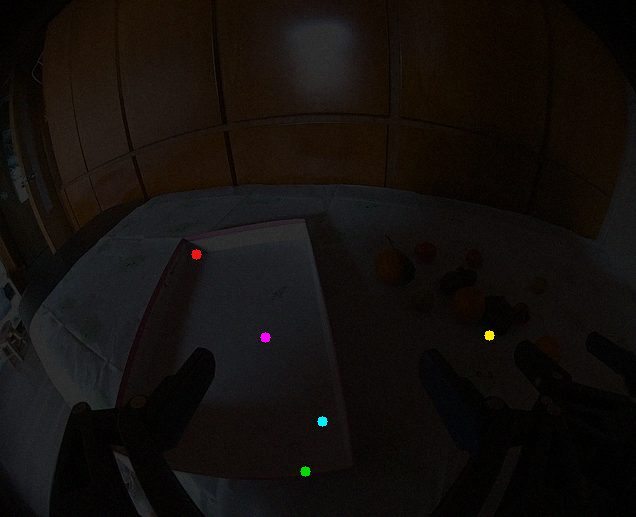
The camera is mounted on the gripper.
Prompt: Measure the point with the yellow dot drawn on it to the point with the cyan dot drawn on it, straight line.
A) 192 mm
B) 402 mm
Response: A

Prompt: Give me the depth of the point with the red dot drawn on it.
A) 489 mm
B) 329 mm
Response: B

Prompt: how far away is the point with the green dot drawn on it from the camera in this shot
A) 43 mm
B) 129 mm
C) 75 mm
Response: B

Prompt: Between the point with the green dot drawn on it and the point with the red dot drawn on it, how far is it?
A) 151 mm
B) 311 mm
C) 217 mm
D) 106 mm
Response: B

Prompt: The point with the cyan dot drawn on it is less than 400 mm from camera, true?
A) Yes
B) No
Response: A

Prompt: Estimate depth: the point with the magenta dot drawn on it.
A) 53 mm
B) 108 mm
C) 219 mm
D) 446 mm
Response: C

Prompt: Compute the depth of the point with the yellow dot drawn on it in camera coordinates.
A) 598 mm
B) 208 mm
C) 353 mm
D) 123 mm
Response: B

